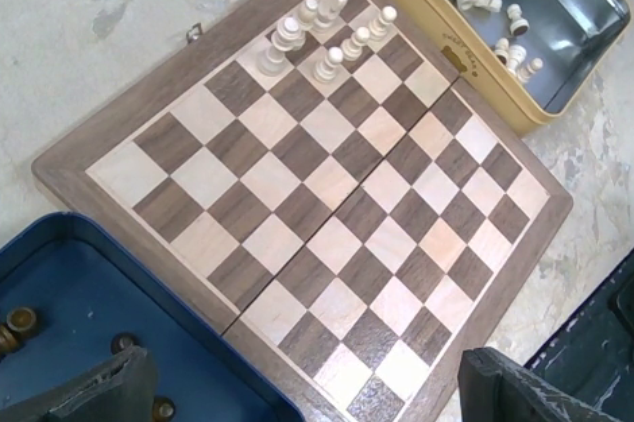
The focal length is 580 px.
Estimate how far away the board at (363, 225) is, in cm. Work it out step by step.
Physical size ≈ 28.4 cm
Edges: (177, 55), (486, 337)
Apparent size = sqrt((486 - 177)^2 + (337 - 55)^2) = 418 px
Depth = focal length * physical size / apparent size = 580 * 28.4 / 418 = 39.4 cm
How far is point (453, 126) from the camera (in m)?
0.448
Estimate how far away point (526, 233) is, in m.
0.455
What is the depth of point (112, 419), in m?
0.118
